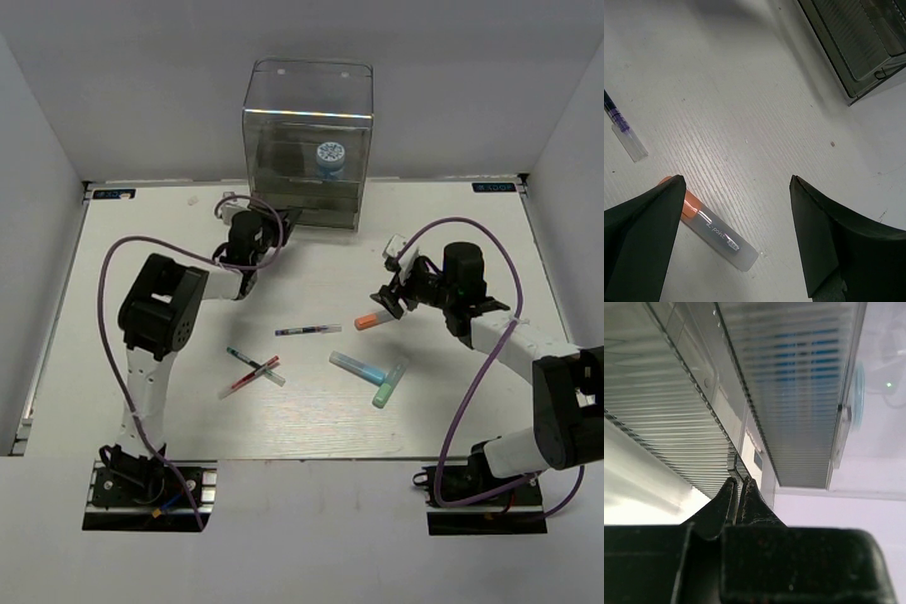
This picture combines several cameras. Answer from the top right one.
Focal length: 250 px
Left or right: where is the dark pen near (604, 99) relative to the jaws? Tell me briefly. Left.
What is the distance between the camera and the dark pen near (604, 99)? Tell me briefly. Depth: 0.244 m.
